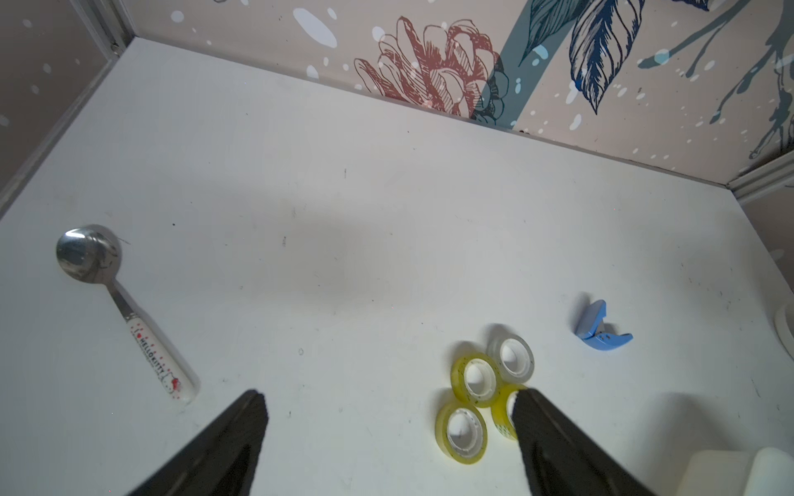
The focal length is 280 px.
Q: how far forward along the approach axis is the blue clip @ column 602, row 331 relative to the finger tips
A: About 19.5 centimetres.
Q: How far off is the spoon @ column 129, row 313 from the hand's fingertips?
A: About 27.2 centimetres.
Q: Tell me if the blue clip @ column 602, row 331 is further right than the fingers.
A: Yes.
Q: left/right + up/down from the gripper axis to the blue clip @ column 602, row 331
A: 25.5 centimetres to the right, 15.5 centimetres down.
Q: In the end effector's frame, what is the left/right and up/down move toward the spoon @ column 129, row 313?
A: 22.9 centimetres to the left, 7.2 centimetres down.
